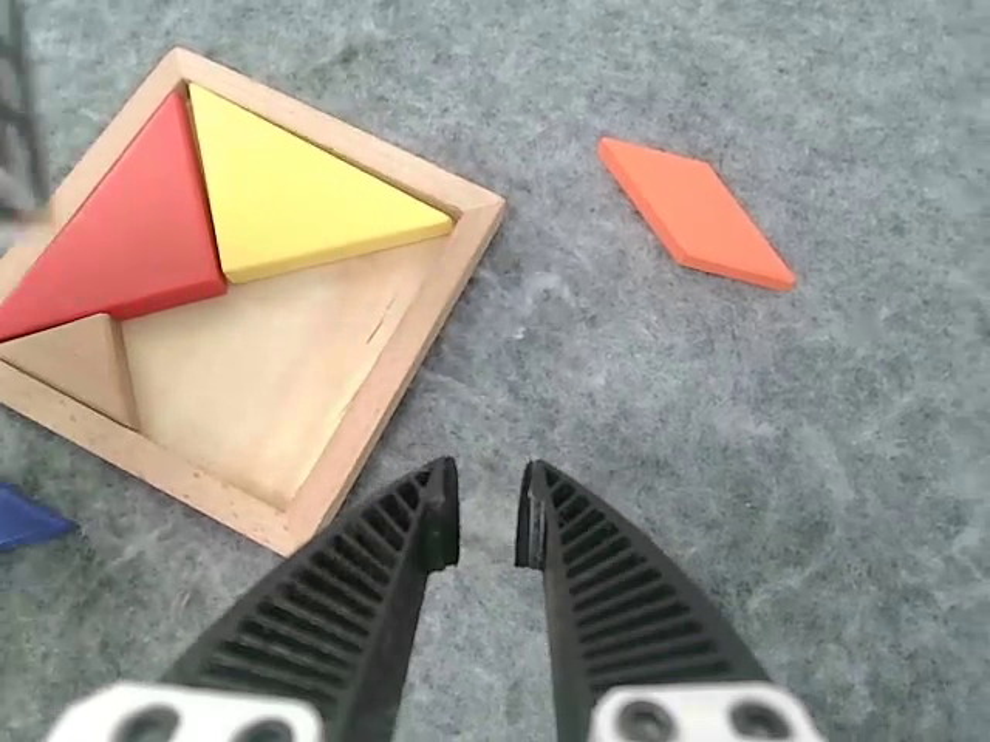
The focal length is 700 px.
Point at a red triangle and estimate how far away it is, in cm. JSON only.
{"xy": [124, 246], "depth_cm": 20.8}
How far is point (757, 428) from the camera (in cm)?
20.7
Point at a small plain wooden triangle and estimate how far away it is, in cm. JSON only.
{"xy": [70, 362], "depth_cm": 19.8}
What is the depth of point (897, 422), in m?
0.21
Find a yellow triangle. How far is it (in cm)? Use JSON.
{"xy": [293, 194], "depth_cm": 21.5}
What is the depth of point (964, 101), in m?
0.24
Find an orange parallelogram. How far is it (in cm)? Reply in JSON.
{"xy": [696, 218], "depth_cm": 22.1}
